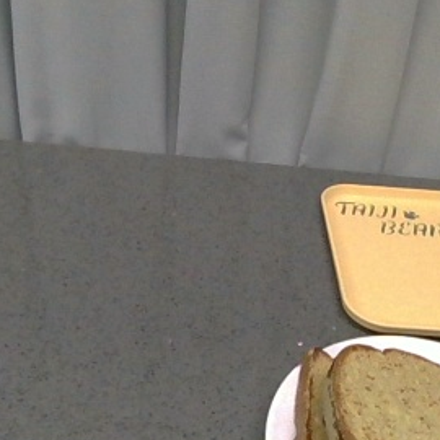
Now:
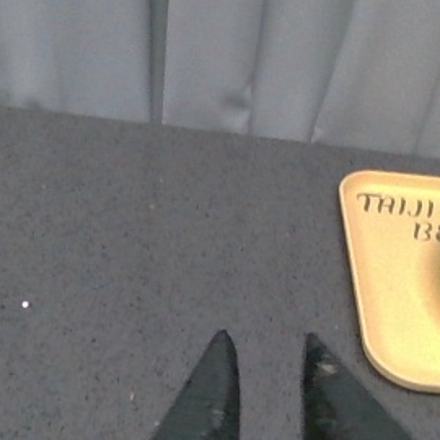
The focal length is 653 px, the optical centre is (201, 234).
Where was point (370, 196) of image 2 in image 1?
[346, 203]
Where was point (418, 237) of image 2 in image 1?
[384, 232]
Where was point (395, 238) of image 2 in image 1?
[367, 234]
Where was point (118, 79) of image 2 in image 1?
[140, 118]
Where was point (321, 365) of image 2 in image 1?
on the gripper
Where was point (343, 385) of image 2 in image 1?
on the gripper
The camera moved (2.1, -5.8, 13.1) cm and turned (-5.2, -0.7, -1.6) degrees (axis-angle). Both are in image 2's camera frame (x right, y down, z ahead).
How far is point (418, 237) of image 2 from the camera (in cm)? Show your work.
Same point in image 1: (384, 232)
Lens distortion: small
Corrected for the turn = (384, 232) rotated by (5.2, 0.7, 1.6) degrees = (394, 178)
Shift in y = 178 - 237 = -59 px
Pixels from centre = 178 - 234 = -56 px
Depth = (focal length * move down - pixels from centre * move ahead) / shift = (653 * (-5.8) - (-56) * 13.1) / (-59) = (-3787.4 - (-733.6)) / (-59) = -3053.8 / (-59) = 51.8 cm
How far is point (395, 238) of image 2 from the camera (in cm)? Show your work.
Same point in image 1: (367, 234)
Lens distortion: small
Corrected for the turn = (367, 234) rotated by (5.2, 0.7, 1.6) degrees = (377, 179)
Shift in y = 179 - 238 = -59 px
Pixels from centre = 179 - 234 = -55 px
Depth = (focal length * move down - pixels from centre * move ahead) / shift = (653 * (-5.8) - (-55) * 13.1) / (-59) = (-3787.4 - (-720.5)) / (-59) = -3066.9 / (-59) = 52.0 cm
